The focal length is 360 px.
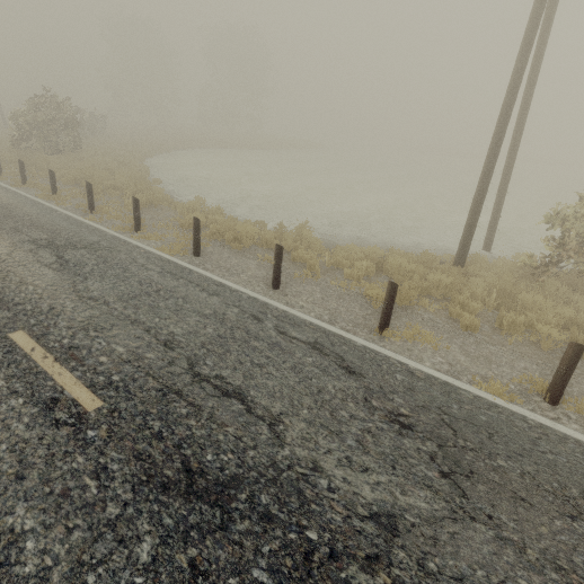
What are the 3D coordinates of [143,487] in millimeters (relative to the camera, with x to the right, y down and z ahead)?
(-1371, 1784, 3432)

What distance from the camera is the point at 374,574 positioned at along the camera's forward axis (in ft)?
10.00

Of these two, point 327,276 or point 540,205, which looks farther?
point 540,205

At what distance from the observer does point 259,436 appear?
4090 millimetres

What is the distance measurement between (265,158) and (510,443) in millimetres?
32886

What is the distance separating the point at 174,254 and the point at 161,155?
22.8m

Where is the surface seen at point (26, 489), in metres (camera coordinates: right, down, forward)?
(-2.37, 1.75, 3.30)

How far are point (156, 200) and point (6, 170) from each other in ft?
29.6

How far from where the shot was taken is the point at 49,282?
262 inches

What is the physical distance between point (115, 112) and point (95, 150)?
3419cm

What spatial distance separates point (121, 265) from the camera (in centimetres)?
775

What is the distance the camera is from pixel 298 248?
10300mm

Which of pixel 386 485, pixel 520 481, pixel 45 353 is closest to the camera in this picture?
pixel 386 485

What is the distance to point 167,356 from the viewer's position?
512 centimetres

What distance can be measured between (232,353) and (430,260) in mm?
6585

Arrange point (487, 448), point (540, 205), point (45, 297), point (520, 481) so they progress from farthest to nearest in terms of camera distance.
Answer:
point (540, 205) → point (45, 297) → point (487, 448) → point (520, 481)

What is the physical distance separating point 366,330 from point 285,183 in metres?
17.6

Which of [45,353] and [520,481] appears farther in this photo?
[45,353]

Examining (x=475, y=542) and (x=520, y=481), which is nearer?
(x=475, y=542)
